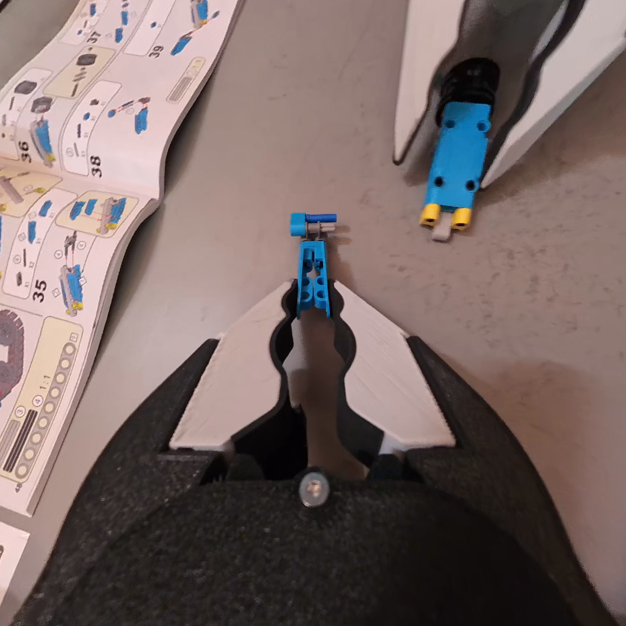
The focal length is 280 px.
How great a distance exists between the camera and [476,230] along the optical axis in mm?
159

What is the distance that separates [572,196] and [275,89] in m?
0.198

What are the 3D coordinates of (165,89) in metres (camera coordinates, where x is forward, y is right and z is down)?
(0.185, -0.098, -0.148)

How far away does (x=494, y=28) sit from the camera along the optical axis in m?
0.183

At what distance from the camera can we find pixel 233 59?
0.645 ft

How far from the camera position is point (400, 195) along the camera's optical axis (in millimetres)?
167

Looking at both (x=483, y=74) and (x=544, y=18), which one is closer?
(x=483, y=74)

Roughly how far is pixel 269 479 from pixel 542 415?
0.141 m

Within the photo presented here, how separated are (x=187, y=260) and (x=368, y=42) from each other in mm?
194

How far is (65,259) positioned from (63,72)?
144 mm

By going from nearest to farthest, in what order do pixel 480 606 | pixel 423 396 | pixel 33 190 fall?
pixel 480 606 < pixel 423 396 < pixel 33 190

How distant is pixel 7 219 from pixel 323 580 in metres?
0.239

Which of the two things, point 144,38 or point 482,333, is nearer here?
point 482,333

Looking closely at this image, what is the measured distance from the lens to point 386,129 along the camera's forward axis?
0.577 feet

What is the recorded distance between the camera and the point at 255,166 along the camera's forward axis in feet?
0.587

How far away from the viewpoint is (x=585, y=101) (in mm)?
167

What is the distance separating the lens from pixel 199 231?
0.569 feet

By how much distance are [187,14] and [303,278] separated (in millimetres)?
232

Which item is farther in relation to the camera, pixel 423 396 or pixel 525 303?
pixel 525 303

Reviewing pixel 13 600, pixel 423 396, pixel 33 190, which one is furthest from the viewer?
pixel 33 190

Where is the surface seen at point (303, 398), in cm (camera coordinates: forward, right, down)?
(14.9, -0.5, 4.6)

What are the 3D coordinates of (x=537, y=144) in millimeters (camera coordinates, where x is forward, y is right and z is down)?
(165, 136, -102)

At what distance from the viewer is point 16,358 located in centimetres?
16.2
